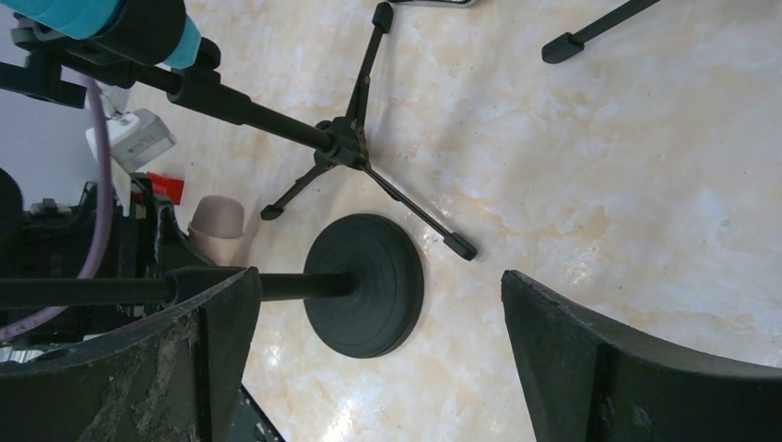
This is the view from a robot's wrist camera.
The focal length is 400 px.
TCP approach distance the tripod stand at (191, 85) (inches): 4
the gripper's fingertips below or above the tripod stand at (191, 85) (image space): below
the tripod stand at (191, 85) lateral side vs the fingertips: left
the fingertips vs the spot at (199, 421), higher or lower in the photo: higher
